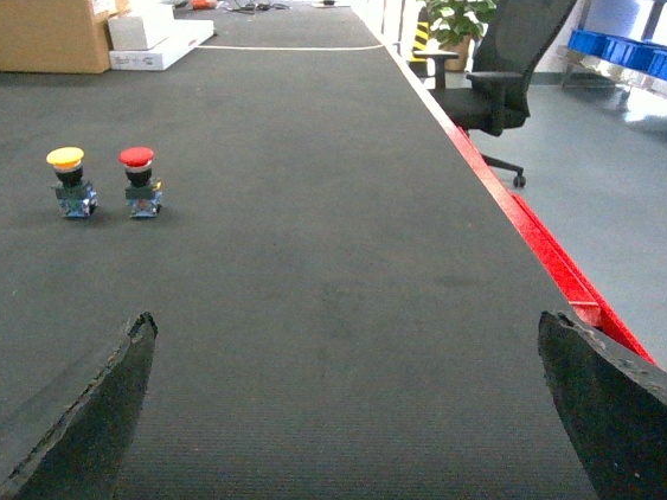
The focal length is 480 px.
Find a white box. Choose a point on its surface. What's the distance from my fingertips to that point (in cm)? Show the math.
Where the fingertips would meet: at (343, 333), depth ≈ 10.1 cm
White box: at (143, 29), depth ≈ 115.9 cm
Ahead = object depth - fingertip depth = 115.9 - 10.1 = 105.8 cm
Right of the fingertips ≈ -39.3 cm
Down from the fingertips ≈ -50.3 cm
Total distance = √(ahead² + right² + down²) = √(105.8² + (-39.3)² + (-50.3)²) = 123.6 cm
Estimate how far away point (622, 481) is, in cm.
8.0
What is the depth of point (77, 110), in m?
0.922
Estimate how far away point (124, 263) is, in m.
0.487
